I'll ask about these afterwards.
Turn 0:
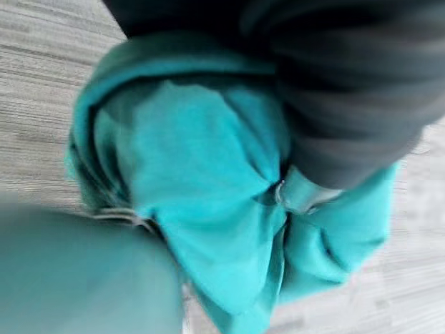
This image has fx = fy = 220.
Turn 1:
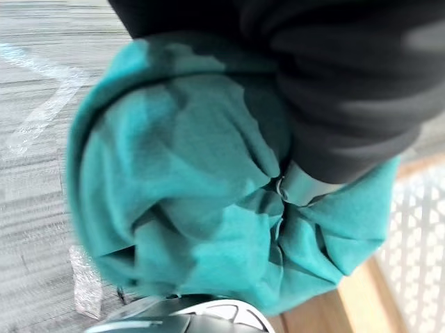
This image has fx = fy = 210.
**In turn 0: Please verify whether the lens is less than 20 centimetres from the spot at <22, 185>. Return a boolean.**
False

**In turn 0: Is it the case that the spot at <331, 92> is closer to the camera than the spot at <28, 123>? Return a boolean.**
True

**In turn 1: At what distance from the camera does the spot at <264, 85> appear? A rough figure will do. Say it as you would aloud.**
Seven centimetres.

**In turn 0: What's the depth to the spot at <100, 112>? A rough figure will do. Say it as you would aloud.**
Eight centimetres.

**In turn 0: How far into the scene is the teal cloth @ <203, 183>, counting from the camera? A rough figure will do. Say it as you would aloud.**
Eight centimetres.

